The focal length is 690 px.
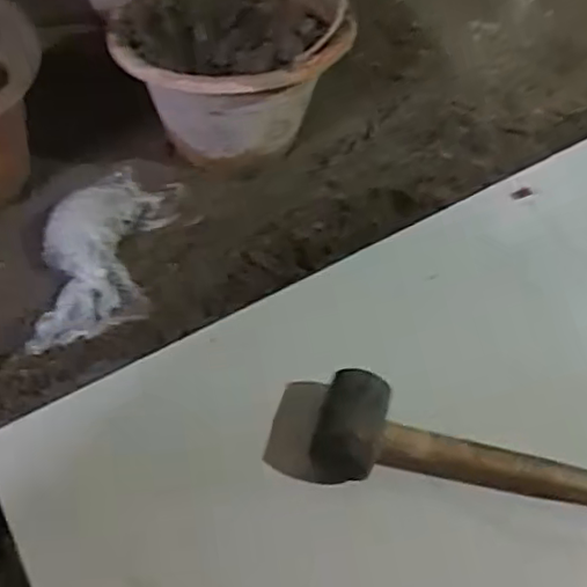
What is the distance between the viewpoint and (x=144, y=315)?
68.8 centimetres

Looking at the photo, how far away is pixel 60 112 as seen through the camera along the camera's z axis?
0.886m

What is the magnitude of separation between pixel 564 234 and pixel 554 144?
0.147 m

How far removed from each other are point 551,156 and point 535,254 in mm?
153

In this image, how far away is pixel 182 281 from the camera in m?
0.723

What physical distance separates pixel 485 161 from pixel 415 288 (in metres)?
0.223

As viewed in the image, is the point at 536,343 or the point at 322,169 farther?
the point at 322,169

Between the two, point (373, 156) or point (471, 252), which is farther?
point (373, 156)

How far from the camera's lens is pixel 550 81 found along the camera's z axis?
92.8 centimetres

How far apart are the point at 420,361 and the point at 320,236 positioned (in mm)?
173

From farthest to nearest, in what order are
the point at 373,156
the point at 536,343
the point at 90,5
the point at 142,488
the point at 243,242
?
the point at 90,5 → the point at 373,156 → the point at 243,242 → the point at 536,343 → the point at 142,488

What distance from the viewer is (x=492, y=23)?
95.2 centimetres

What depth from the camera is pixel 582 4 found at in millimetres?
1081

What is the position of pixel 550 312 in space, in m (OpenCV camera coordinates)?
(0.248, 0.017, 0.690)

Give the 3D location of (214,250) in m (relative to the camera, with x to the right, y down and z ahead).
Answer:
(-0.087, -0.047, 0.755)

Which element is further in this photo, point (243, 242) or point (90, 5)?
point (90, 5)

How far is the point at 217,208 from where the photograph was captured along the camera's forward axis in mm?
790

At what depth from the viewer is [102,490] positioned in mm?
579

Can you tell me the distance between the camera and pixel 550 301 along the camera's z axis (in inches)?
27.34

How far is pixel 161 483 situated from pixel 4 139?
1.272 feet

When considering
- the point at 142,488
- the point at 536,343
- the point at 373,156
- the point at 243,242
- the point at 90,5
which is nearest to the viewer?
the point at 142,488

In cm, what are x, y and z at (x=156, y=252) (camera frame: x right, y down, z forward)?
(-14.9, -4.4, 74.4)

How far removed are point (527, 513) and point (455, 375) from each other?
13.7cm
